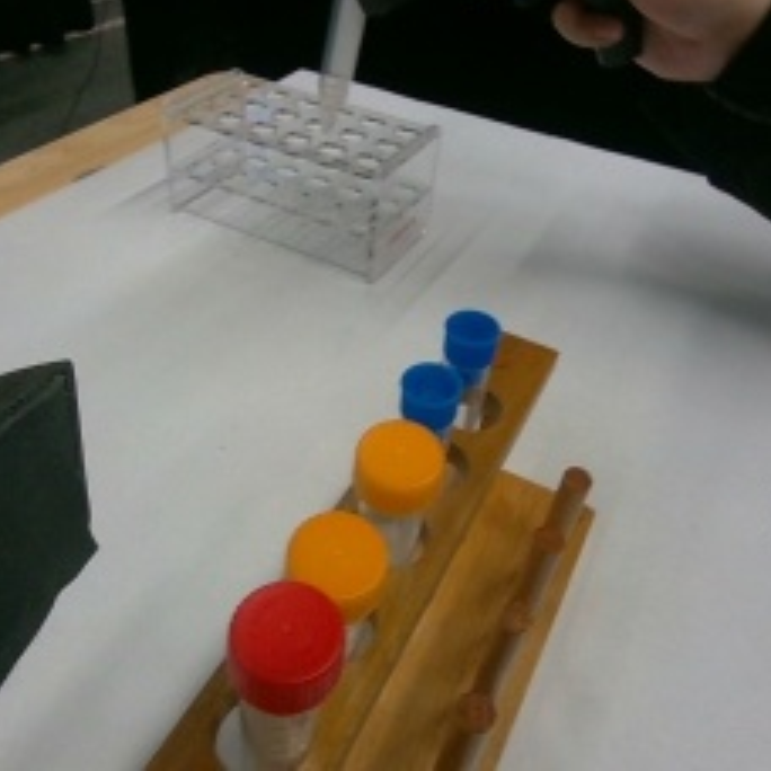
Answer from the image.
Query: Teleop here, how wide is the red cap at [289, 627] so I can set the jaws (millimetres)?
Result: 20 mm
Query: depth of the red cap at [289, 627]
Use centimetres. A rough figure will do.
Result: 13 cm
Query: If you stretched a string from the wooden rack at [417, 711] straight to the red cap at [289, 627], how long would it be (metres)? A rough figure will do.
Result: 0.13 m
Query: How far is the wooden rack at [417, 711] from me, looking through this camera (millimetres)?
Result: 235 mm
